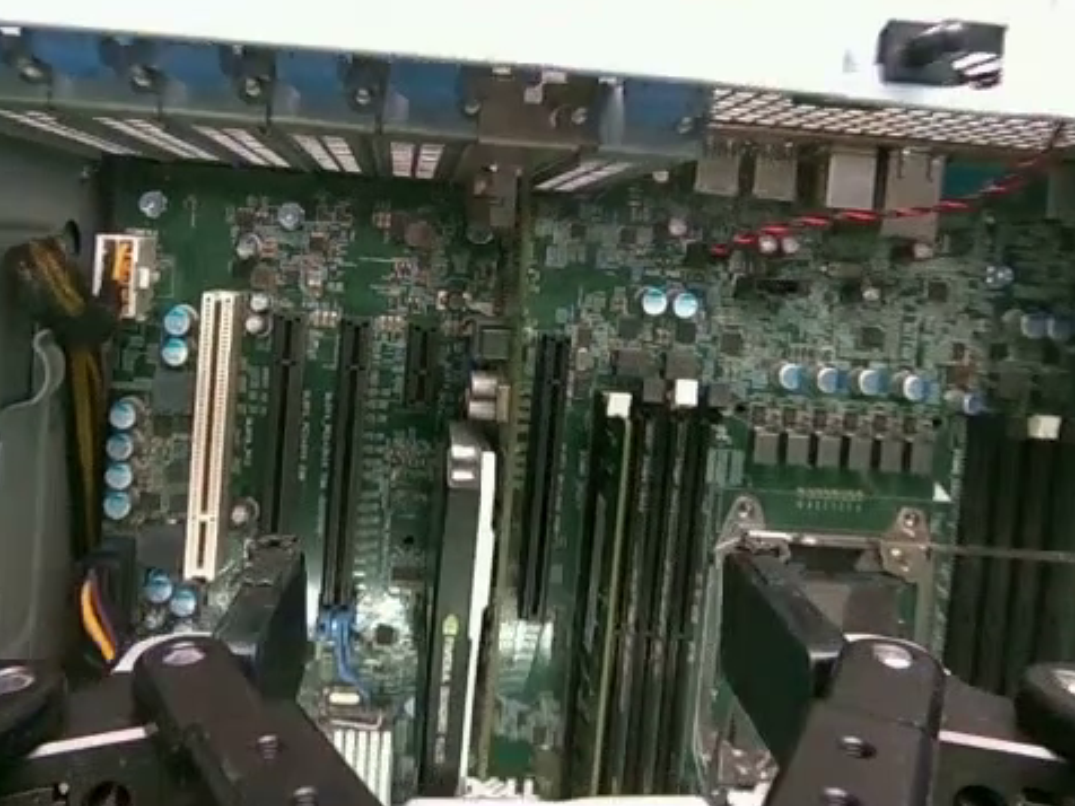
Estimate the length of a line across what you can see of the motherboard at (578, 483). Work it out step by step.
Actual size ≈ 27.3 cm
Opposite edges: (105, 480), (961, 487)
Size in the image = √((961 - 105)² + (487 - 480)²) = 856 px
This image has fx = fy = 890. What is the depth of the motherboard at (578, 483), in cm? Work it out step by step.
Depth = focal length × actual size / size in the image = 890 × 27.3 / 856 = 28.4 cm
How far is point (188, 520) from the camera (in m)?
0.261
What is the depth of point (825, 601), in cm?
28.7
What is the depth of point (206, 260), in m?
0.273
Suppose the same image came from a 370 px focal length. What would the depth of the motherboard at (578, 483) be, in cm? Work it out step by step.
Depth = focal length × actual size / size in the image = 370 × 27.3 / 856 = 11.8 cm
